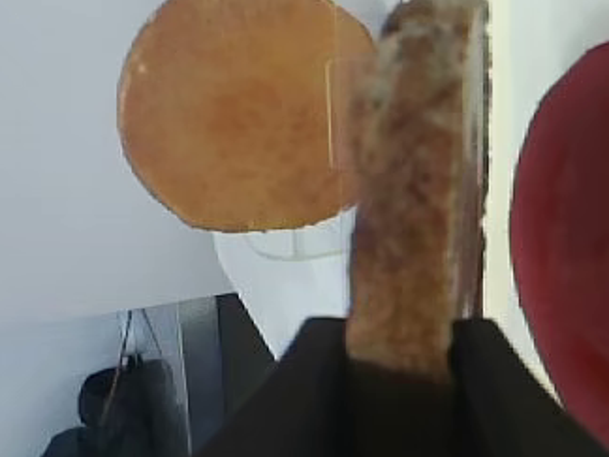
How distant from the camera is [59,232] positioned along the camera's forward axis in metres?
0.813

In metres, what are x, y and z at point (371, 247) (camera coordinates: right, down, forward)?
(0.008, 0.002, 0.107)

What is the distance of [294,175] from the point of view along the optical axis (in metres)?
0.332

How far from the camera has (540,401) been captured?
92mm

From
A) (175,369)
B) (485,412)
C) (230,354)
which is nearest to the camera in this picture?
(485,412)

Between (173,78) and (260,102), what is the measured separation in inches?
1.19

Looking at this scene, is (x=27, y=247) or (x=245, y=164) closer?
(x=245, y=164)

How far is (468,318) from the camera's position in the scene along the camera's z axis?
11.5 cm

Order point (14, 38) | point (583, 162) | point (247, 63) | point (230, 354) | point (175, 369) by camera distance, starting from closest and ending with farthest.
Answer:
point (583, 162) < point (247, 63) < point (14, 38) < point (230, 354) < point (175, 369)

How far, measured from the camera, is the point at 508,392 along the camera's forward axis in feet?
0.307

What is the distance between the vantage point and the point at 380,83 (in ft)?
0.363

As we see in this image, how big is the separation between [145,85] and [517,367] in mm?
239

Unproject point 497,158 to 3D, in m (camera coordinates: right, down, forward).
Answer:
(0.056, -0.020, 0.261)

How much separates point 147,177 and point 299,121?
0.056 meters

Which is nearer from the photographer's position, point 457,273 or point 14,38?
point 457,273

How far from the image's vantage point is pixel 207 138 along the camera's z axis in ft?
1.063

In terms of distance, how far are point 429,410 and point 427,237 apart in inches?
0.80

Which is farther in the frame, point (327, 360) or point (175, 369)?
point (175, 369)

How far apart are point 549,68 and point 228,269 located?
554 mm

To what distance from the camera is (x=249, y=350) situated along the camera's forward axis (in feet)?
2.681

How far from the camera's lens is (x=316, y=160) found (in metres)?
0.332

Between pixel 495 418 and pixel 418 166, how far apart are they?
31mm

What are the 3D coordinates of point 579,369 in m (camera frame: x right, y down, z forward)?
(0.057, 0.029, 0.186)
